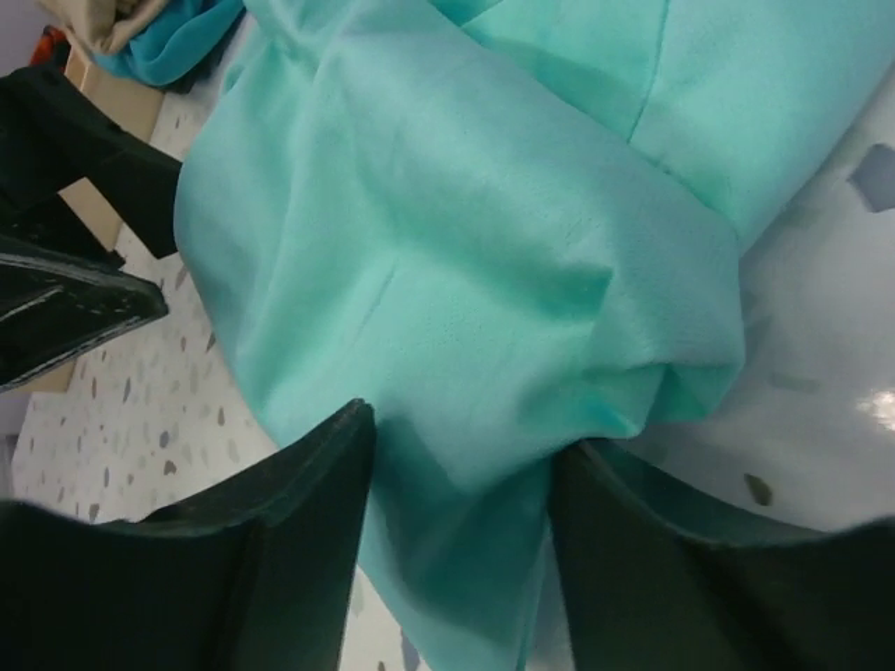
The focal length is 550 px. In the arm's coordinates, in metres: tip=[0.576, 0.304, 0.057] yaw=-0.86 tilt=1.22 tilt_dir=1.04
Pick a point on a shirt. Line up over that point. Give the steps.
Shirt: at (462, 252)
Spot straight below the gripper: (453, 410)
Gap right in the picture ≈ 0.013 m
Gap up in the picture ≈ 0.039 m
Picture right, in the arm's axes = (cos(yaw), sin(yaw)) = (cos(-0.86), sin(-0.86)) = (0.652, -0.758)
Picture up, in the arm's axes = (-sin(yaw), cos(yaw)) = (0.758, 0.652)
Move = gap right × picture right + gap up × picture up = 0.013 × (0.652, -0.758) + 0.039 × (0.758, 0.652) = (0.038, 0.016) m
New position = tip + move = (0.576, 0.304) + (0.038, 0.016) = (0.614, 0.320) m
Distance to move = √(0.038² + 0.016²) = 0.041 m
Lined up already (within 0.02 m)? 0.041 ≥ 0.02, so no
